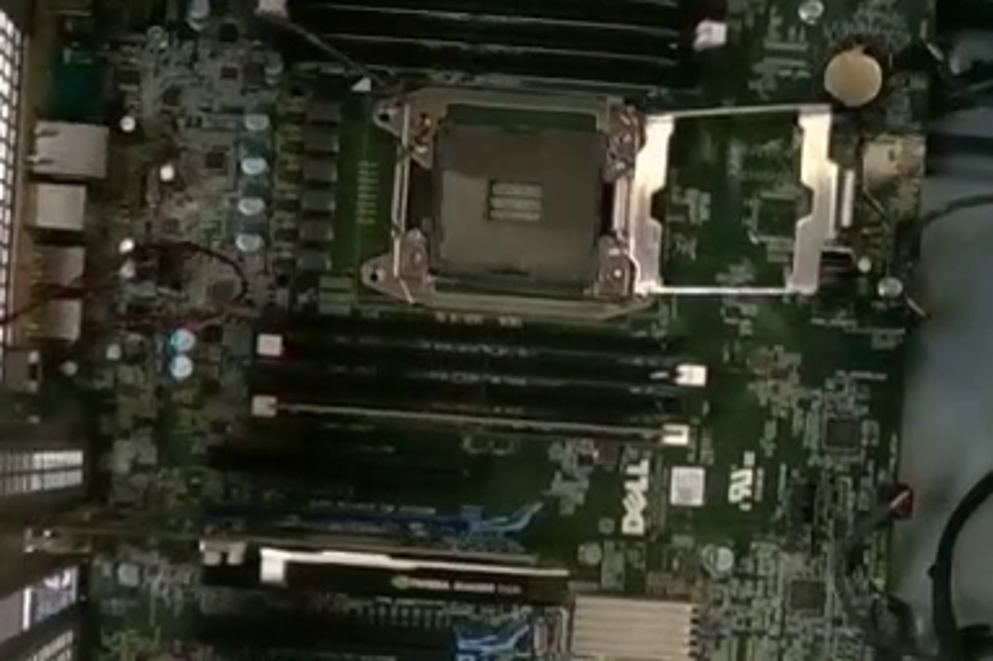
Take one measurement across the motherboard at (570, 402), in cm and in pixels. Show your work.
Actual size ≈ 29.6 cm
Edges: (63, 385), (898, 414)
Size in the image = sqrt((898 - 63)^2 + (414 - 385)^2) = 836 px
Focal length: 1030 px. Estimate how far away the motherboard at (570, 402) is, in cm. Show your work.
Distance = focal length * actual size / size in the image = 1030 * 29.6 / 836 = 36.5 cm
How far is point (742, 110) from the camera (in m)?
0.33
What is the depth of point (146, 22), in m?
0.36
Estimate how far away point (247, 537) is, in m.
0.30
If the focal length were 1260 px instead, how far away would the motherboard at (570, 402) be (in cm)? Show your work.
Distance = focal length * actual size / size in the image = 1260 * 29.6 / 836 = 44.6 cm
